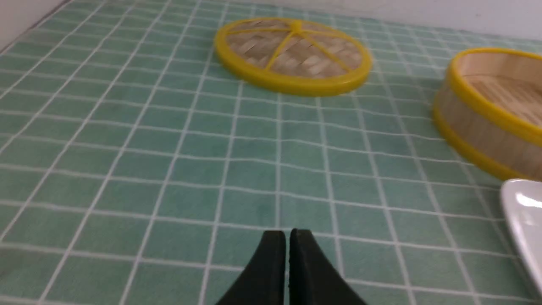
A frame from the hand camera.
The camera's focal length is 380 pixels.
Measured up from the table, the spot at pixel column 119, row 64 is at 0 cm.
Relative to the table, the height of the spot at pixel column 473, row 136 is 3 cm.
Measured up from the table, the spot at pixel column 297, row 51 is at 3 cm.
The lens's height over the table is 24 cm.
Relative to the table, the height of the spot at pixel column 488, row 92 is 3 cm.
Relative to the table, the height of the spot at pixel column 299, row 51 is 3 cm.
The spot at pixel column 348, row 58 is 2 cm above the table.
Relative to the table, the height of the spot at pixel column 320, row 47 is 3 cm.
